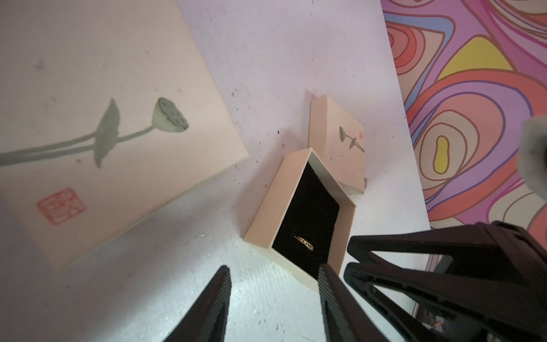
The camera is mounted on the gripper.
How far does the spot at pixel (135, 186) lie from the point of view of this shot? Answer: Estimated at 7.7 centimetres.
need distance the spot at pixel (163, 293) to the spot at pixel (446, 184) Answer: About 65.3 centimetres apart.
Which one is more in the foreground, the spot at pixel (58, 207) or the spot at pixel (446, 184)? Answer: The spot at pixel (58, 207), by the look of it.
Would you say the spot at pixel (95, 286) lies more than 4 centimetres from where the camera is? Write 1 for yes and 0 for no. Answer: 1
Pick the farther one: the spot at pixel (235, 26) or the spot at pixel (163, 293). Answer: I'd go with the spot at pixel (235, 26).
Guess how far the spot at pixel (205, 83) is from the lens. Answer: It's about 10.3 centimetres away.
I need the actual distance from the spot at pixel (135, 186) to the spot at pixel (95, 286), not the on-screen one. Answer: Roughly 5.8 centimetres.
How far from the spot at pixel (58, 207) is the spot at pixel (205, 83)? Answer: Close to 7.6 centimetres.
